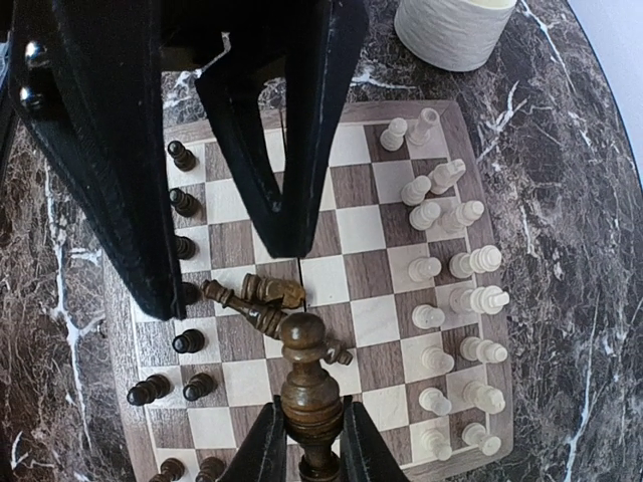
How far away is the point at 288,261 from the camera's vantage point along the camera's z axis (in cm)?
22.2

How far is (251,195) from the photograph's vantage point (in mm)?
106

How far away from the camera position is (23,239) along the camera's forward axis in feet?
0.79

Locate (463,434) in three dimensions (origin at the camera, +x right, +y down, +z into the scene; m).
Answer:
(0.108, 0.137, 0.202)

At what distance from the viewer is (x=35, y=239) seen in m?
0.24

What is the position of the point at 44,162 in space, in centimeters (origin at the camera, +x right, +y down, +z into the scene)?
(-25.7, -7.6, 25.6)

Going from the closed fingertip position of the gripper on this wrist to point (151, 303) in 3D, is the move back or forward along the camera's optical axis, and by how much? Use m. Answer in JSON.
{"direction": "back", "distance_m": 0.027}

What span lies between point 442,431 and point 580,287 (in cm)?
18.7

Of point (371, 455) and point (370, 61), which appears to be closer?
point (371, 455)

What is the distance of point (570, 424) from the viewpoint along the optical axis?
0.23 meters

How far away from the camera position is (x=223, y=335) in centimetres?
21.2

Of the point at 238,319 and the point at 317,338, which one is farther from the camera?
the point at 238,319

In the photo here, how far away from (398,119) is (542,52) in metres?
0.27

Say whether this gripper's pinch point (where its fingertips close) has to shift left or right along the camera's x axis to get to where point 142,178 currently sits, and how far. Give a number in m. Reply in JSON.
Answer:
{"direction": "left", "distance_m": 0.030}

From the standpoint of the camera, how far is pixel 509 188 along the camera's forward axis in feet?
0.87

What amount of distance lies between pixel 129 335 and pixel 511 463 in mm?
327

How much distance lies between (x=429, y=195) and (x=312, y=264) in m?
0.10

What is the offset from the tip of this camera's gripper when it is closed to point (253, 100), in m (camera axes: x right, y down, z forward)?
(-0.021, -0.102, 0.022)

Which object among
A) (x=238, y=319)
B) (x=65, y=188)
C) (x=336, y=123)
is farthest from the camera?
(x=65, y=188)

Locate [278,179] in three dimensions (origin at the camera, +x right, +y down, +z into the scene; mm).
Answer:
(-23, -43, 232)

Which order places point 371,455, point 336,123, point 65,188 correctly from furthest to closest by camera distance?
point 65,188 > point 336,123 > point 371,455

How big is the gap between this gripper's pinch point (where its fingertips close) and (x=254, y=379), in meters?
0.13

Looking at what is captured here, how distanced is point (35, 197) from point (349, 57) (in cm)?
31.6

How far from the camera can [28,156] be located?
0.26 meters

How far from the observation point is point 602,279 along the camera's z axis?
9.93 inches

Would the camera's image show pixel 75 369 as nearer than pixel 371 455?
No

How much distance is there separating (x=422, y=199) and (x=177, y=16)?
18.6 centimetres
